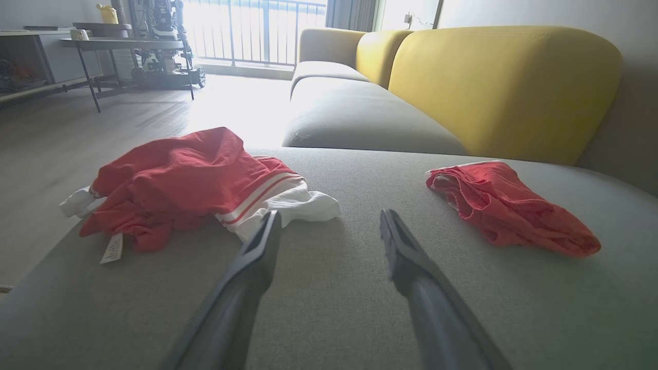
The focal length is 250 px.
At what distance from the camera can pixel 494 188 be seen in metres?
0.281

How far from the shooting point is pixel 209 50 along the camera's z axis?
3.390m

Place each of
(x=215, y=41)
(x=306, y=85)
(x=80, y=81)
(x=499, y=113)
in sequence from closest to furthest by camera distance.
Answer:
(x=499, y=113)
(x=306, y=85)
(x=80, y=81)
(x=215, y=41)

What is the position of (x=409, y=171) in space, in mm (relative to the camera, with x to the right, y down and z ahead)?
(147, -12, 445)

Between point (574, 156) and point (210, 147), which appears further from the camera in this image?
point (574, 156)

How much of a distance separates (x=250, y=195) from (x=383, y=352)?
223 mm

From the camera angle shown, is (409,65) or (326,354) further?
(409,65)

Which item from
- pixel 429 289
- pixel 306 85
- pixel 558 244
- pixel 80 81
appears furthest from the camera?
pixel 80 81

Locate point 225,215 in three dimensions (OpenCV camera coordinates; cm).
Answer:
(-10.7, 3.9, 26.5)

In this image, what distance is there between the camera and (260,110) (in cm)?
210.0

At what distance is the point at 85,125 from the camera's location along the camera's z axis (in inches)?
59.67

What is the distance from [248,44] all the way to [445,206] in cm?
380.6

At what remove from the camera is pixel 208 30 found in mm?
3274

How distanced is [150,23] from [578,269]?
3.165m

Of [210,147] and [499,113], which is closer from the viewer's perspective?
[210,147]

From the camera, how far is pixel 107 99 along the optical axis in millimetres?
2032

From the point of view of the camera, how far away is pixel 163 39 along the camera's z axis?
7.608ft

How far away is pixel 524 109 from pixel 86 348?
3.030 feet

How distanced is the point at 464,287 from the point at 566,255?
0.159 meters

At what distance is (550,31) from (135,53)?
3194mm

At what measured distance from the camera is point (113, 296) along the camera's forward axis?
0.212 m

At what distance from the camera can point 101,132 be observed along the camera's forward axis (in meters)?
1.449

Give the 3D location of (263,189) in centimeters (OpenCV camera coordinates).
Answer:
(-8.2, 1.5, 32.8)
